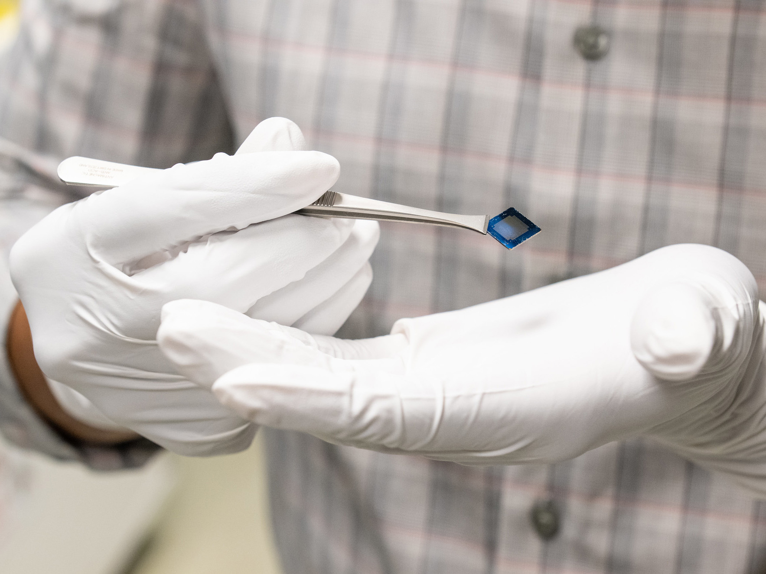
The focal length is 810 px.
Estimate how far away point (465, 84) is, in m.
0.328
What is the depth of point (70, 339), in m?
0.244
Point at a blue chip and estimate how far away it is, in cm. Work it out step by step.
Position in the image: (512, 228)
Edge pixels: (487, 226), (539, 230)
Size in the image = √((539 − 487)² + (230 − 226)²) = 52 px
Actual size ≈ 1.6 cm
Distance from the camera = focal length × actual size / size in the image = 810 × 1.6 / 52 = 24.9 cm
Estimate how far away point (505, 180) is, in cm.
32.7
